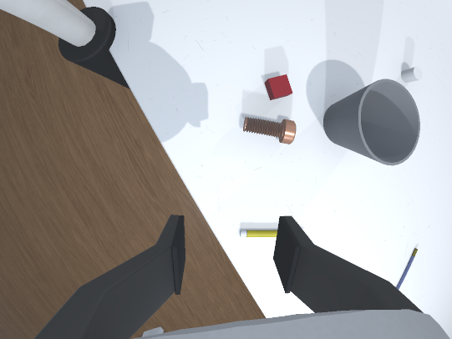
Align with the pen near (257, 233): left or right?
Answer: Right
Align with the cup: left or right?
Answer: Right
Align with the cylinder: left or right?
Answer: Right
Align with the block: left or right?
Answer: Right
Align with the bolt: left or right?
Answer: Right
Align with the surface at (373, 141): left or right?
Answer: Right
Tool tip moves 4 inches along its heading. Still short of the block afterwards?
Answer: Yes
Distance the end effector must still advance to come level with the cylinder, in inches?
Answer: 8.1 inches
